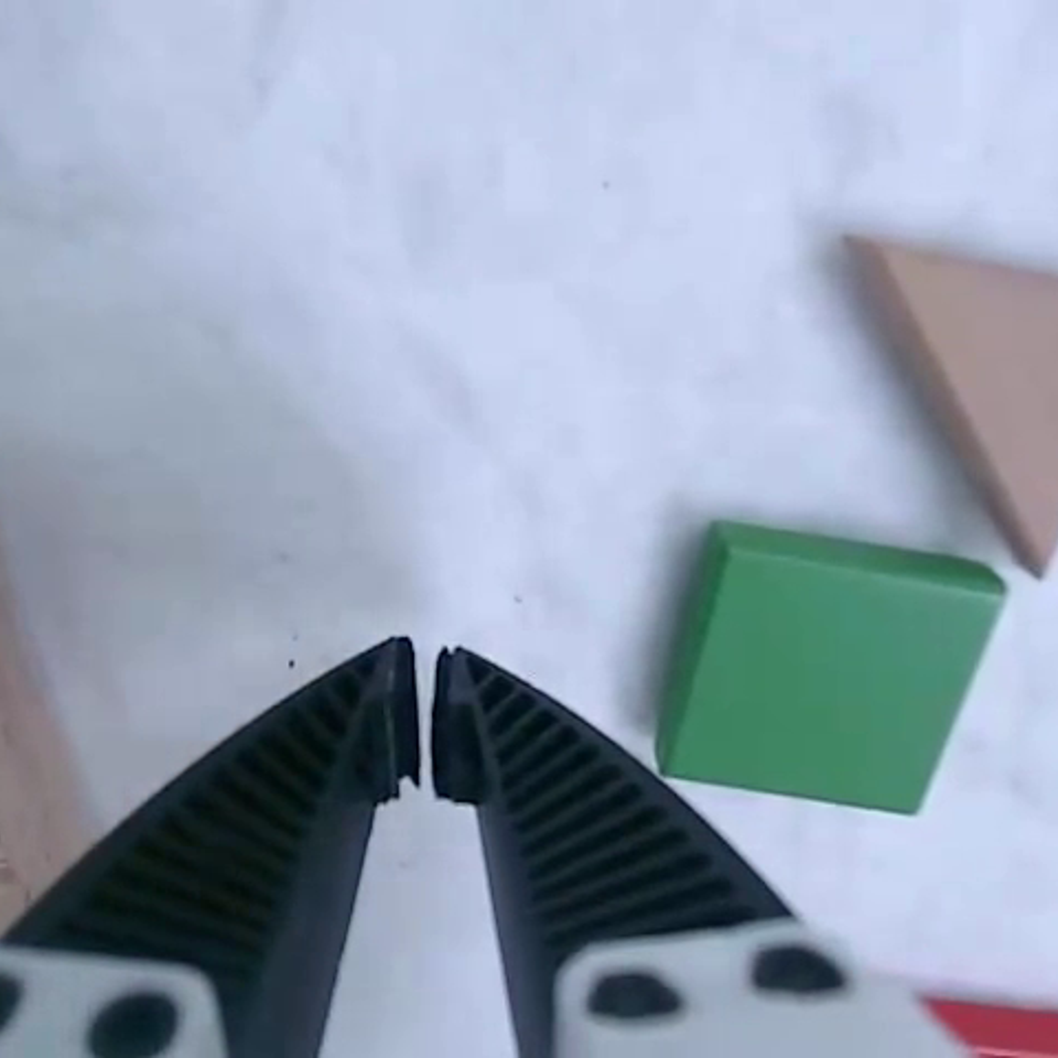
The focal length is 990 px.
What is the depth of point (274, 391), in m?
0.124
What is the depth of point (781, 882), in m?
0.151
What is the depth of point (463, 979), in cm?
16.1
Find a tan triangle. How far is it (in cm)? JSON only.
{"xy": [1023, 353], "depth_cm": 11.2}
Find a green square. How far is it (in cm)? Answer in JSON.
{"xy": [827, 651], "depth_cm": 12.5}
